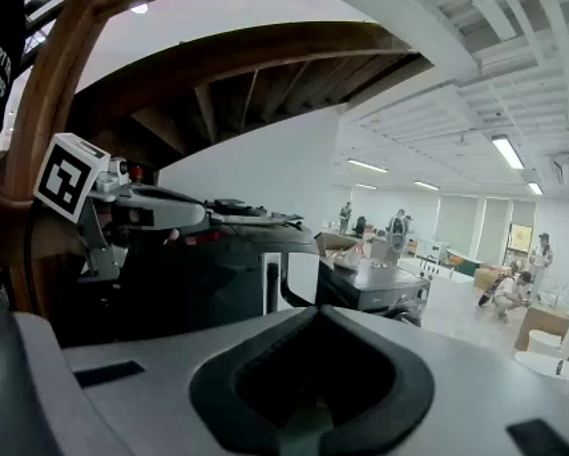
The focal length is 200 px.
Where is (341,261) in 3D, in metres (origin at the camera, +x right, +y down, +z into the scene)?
(0.355, 0.217, 1.238)

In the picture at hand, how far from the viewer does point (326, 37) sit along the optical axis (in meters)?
0.733

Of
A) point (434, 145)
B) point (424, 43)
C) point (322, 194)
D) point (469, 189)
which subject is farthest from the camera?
point (469, 189)

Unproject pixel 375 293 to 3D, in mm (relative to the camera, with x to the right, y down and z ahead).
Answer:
(454, 343, 940)

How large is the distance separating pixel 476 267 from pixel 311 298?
19.304 feet

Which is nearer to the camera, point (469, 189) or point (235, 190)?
point (235, 190)

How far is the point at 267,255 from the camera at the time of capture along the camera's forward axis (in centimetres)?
81.9

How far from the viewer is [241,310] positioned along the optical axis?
31.36 inches

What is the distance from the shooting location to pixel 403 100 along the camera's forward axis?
5.022 ft

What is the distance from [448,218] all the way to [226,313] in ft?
21.084

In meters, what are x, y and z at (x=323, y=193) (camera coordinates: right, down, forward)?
(0.478, -0.425, 2.406)

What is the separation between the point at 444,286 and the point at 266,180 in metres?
3.474

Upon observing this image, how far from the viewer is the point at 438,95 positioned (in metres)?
1.276

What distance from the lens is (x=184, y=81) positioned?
660mm

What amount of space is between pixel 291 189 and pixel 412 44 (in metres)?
1.766

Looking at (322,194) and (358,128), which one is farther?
(358,128)

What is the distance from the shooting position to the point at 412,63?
1.129 metres

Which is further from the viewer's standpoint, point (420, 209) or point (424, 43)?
point (420, 209)

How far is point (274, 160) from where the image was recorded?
6.906 feet

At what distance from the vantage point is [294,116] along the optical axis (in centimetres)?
204.0

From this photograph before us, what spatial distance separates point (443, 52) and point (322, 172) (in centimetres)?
172.7

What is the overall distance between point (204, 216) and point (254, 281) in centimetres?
59.9

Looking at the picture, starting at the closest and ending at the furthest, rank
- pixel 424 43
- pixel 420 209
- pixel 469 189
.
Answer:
pixel 424 43
pixel 469 189
pixel 420 209
